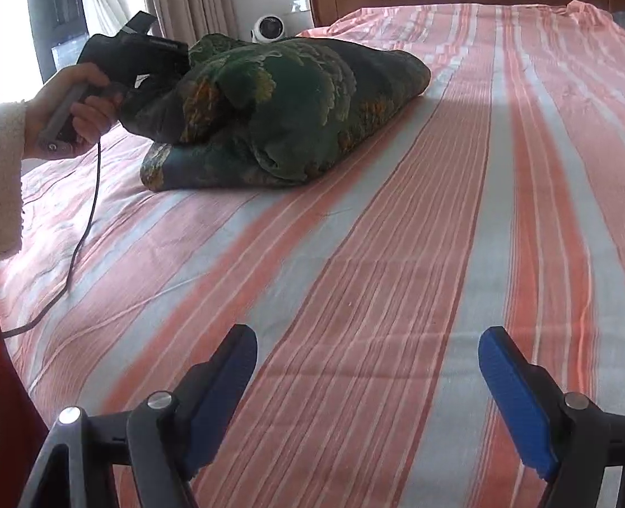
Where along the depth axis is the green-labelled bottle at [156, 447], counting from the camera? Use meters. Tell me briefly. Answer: I can't spot any green-labelled bottle.
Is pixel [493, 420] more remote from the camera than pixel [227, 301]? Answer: No
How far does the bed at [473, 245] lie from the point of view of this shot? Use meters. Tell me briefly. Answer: It's roughly 0.194 m from the lens.
